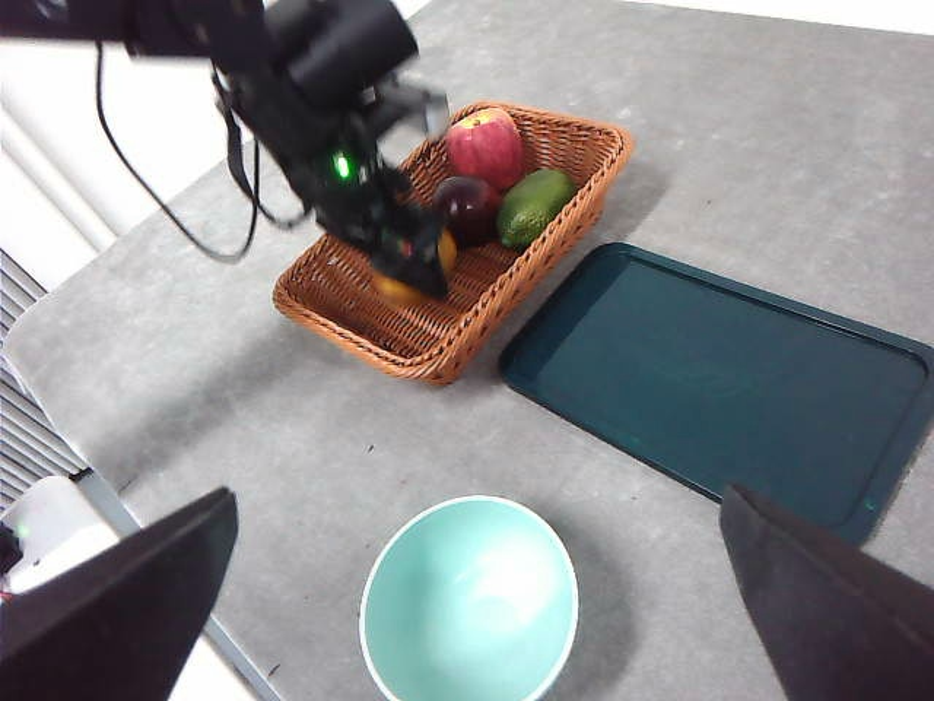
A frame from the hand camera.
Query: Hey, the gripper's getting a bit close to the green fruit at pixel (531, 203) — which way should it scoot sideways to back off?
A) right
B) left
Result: B
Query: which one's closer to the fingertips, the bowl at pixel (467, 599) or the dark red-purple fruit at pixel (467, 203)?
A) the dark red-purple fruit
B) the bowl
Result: B
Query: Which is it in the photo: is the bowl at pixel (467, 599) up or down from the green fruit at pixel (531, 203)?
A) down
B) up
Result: A
